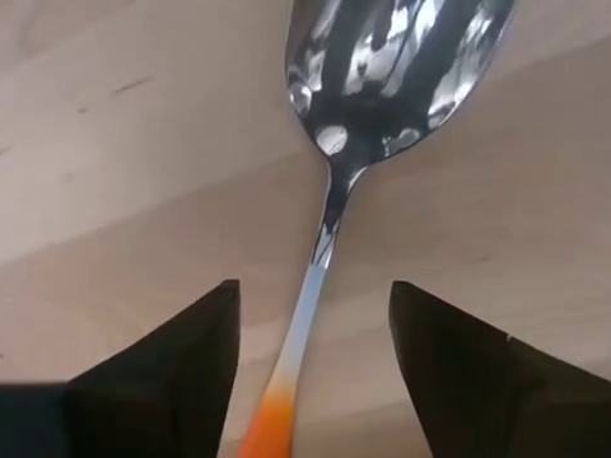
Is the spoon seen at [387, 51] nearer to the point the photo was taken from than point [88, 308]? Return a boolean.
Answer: True
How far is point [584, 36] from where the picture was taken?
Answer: 97 millimetres.
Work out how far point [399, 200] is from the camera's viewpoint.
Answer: 115 millimetres.
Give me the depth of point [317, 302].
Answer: 130 millimetres.
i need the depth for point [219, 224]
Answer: 120 millimetres.
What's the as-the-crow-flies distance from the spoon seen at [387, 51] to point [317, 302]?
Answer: 74 millimetres.
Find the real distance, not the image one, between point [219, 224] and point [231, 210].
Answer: 6 millimetres.
